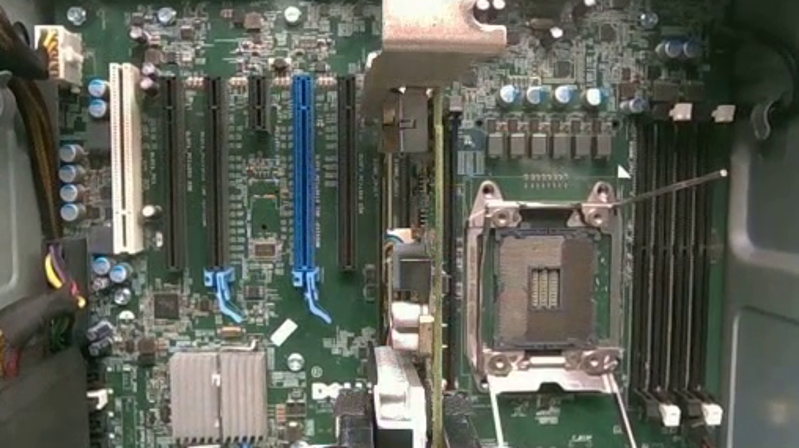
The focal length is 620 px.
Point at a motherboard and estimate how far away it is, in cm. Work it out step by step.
Location: (250, 227)
Opposite edges: (83, 236), (721, 224)
Size in pixels = √((721 - 83)² + (236 - 224)²) = 638 px
Actual size ≈ 30.8 cm
Distance = focal length · actual size / size in pixels = 620 · 30.8 / 638 = 29.9 cm
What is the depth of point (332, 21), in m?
0.291
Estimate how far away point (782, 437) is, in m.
0.268
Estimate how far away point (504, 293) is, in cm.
29.8
